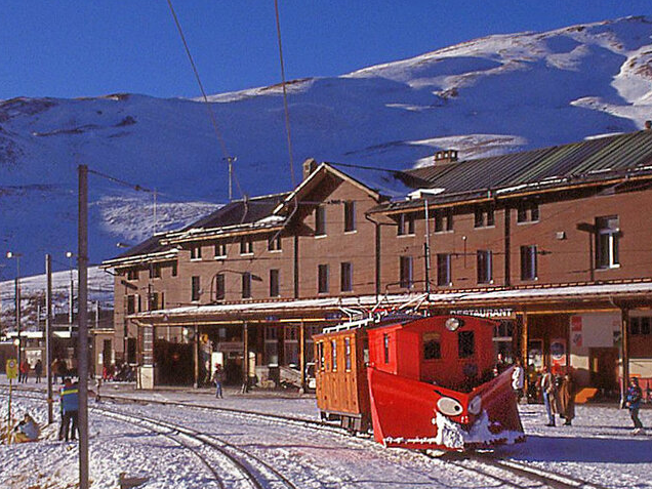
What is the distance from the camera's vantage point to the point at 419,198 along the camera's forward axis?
50.1m

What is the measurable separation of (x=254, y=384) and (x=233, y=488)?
38.6 m

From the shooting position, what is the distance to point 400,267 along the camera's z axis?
51307mm

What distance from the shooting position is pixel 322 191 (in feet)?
183

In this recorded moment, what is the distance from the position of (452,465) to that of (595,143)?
29957mm

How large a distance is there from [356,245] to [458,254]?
727cm

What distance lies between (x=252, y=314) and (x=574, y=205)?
1649 cm

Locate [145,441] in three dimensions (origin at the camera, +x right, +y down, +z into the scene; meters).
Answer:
(-4.53, 4.92, 28.24)

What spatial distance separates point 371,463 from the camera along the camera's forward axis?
21718mm

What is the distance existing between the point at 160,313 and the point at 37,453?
34.6m

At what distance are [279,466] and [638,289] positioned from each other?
1854 centimetres

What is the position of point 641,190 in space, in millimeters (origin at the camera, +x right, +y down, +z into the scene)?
(11237, -1953, 40813)

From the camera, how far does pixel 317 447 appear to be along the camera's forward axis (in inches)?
994

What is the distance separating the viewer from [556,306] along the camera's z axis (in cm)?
3866

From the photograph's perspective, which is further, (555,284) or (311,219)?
(311,219)

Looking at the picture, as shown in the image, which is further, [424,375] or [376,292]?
[376,292]

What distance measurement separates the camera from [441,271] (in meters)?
48.9

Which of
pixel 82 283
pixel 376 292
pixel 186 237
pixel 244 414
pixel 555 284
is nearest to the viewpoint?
pixel 82 283

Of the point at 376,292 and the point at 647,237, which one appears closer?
the point at 647,237

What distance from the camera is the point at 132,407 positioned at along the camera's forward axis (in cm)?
4229

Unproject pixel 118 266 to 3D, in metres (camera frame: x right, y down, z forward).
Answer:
(-13.66, 1.42, 73.82)

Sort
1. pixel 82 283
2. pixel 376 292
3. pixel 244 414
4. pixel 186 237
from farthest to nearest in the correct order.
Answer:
1. pixel 186 237
2. pixel 376 292
3. pixel 244 414
4. pixel 82 283

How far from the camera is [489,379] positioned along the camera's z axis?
934 inches
